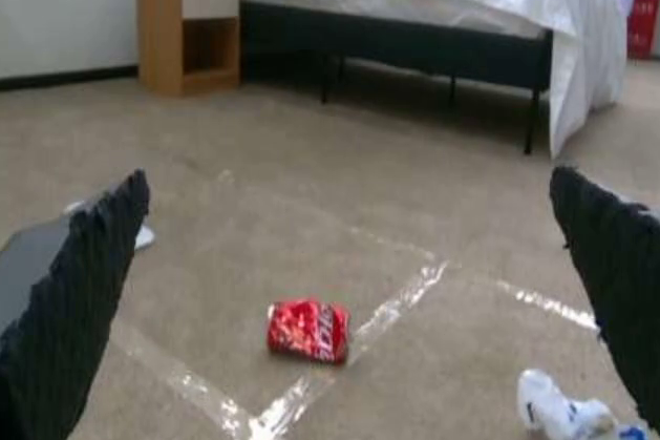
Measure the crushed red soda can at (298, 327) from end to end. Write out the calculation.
Physical size ≈ 12.7 cm
Endpoints: (268, 322), (347, 336)
Size in pixels = sqrt((347 - 268)^2 + (336 - 322)^2) = 80 px
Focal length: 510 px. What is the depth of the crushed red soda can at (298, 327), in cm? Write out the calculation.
Depth = focal length * physical size / size in pixels = 510 * 12.7 / 80 = 81.0 cm
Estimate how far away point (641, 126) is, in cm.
255.6
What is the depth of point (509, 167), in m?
1.762
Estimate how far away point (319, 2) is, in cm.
242.6
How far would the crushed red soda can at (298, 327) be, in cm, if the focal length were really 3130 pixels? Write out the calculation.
Depth = focal length * physical size / size in pixels = 3130 * 12.7 / 80 = 496.9 cm
